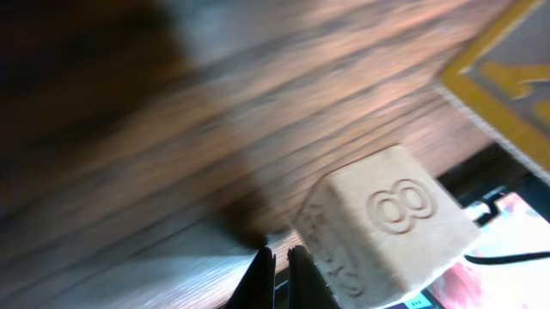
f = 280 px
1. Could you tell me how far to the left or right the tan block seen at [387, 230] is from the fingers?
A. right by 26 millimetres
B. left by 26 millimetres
A
